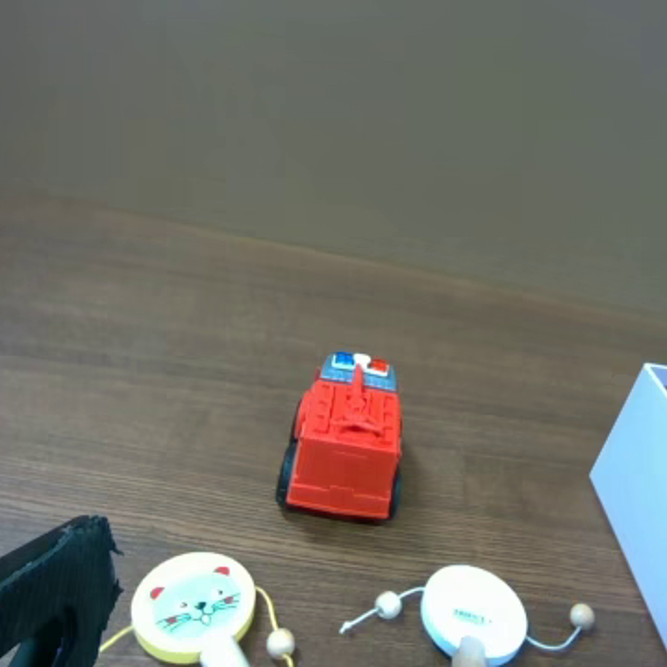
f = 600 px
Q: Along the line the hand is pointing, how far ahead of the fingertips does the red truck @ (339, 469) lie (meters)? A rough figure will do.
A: About 0.15 meters.
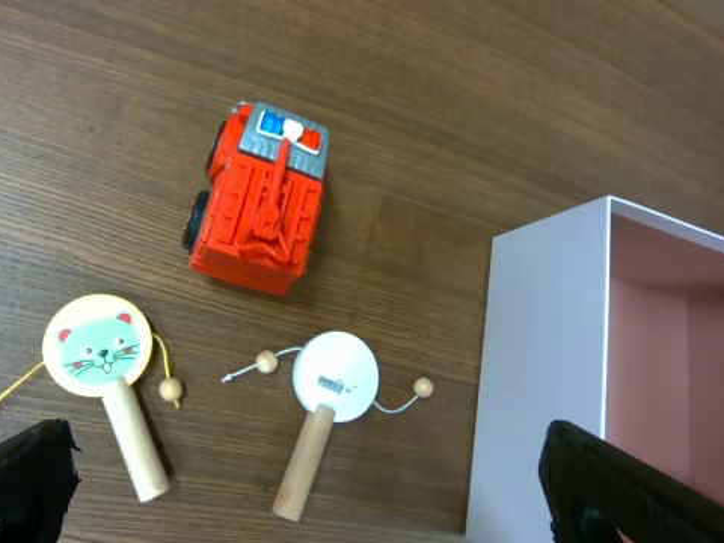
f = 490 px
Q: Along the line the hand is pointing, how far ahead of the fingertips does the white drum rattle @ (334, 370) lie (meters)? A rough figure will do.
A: About 0.15 meters.
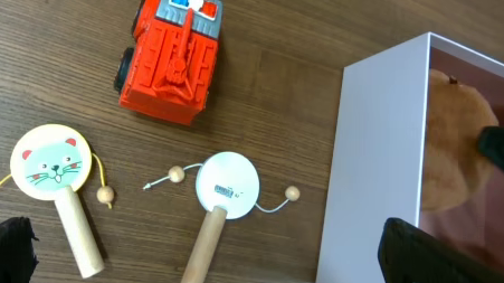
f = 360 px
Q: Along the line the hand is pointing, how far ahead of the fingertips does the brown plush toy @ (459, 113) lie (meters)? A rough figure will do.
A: About 0.16 meters.
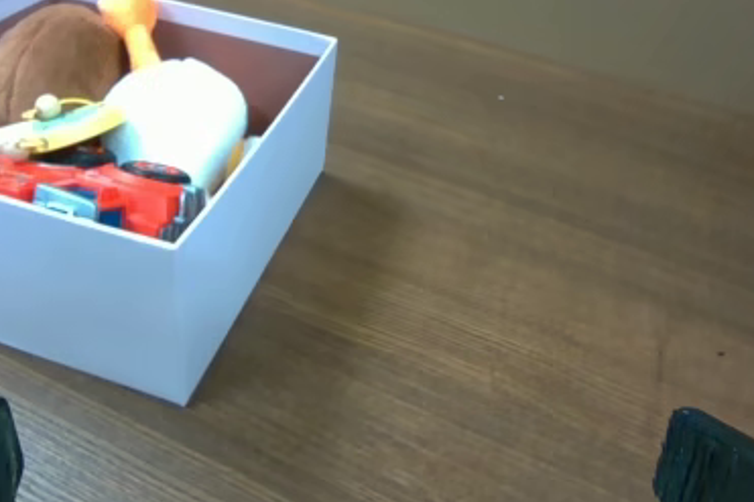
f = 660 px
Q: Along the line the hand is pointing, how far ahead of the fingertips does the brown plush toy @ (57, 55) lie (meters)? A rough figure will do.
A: About 0.25 meters.
